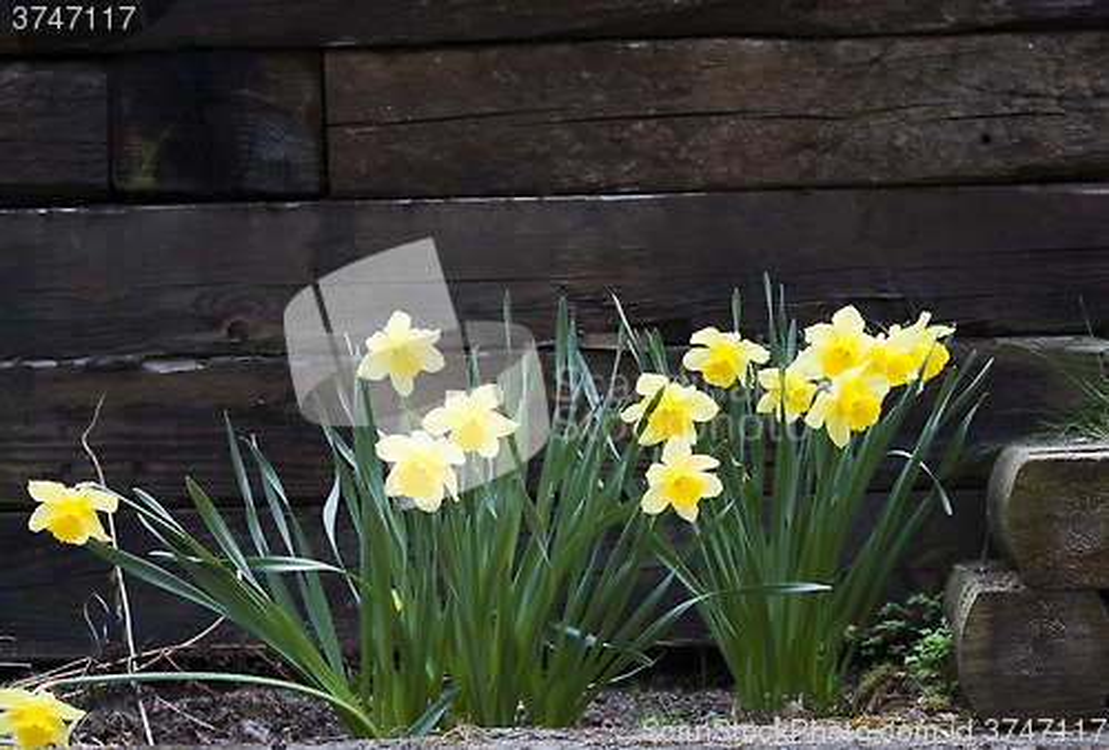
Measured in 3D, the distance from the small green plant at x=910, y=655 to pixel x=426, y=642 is fifty-four centimetres.
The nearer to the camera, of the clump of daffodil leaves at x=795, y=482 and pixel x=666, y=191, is the clump of daffodil leaves at x=795, y=482.
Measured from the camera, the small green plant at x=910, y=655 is one hundred thirteen centimetres away.
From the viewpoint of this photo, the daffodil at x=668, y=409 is eighty-eight centimetres away.
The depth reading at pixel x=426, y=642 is eighty-nine centimetres.
